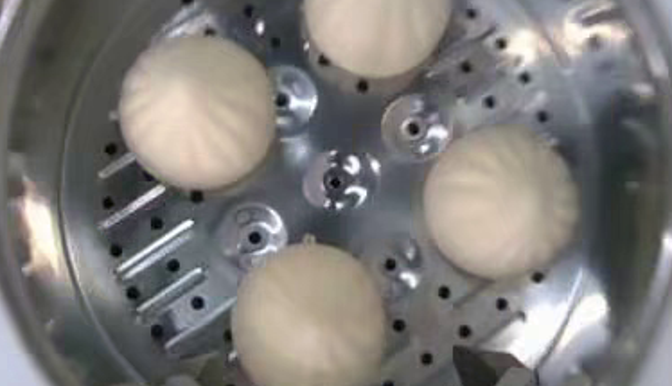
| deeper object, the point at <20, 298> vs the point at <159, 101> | the point at <159, 101> |
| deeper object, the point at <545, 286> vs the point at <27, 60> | the point at <545, 286> |
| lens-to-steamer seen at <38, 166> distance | 27.1cm |
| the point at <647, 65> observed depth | 27.1cm |
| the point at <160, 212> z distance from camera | 30.4cm |
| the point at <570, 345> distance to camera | 28.3cm |
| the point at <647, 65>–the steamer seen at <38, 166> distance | 28.1cm |
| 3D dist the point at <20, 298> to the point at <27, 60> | 10.2cm |
